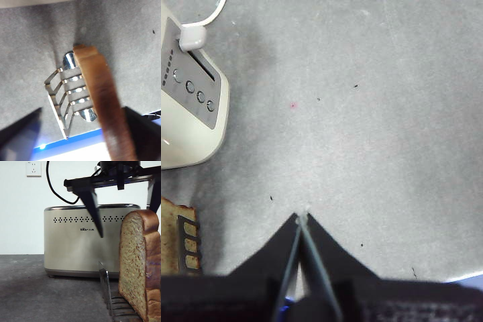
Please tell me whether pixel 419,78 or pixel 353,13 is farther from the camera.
pixel 353,13

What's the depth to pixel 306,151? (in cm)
~38.4cm

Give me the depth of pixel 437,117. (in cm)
~36.3cm

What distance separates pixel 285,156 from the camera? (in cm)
~38.8cm

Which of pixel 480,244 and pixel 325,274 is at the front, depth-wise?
pixel 325,274

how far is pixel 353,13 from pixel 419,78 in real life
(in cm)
~14.8cm

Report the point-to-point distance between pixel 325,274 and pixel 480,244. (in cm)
~28.0cm

